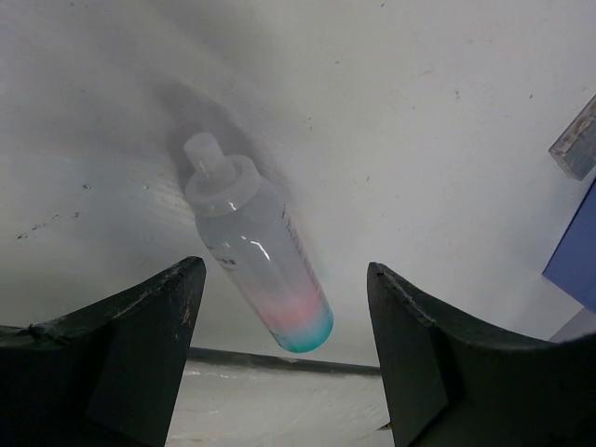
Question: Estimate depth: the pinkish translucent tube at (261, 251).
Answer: 17.2 cm.

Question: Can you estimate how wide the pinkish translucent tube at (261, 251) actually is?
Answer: 4.1 cm.

